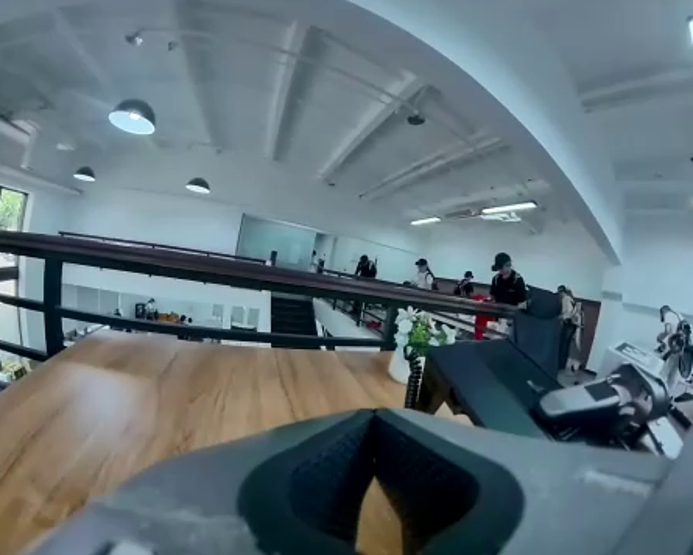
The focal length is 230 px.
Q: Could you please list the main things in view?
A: Wooden surface, railing, flowers in a vase, lamps, people, dark gripper
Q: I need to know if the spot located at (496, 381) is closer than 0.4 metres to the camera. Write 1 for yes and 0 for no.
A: 1
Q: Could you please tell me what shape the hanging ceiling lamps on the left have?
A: The hanging lamps are dome-shaped.
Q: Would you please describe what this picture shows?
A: A wide-angle view from a wrist or gripper camera shows a wooden surface beside a dark railing, with several people standing in a large white-walled room.
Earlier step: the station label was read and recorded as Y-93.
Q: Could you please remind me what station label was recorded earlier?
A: Station label Y-93
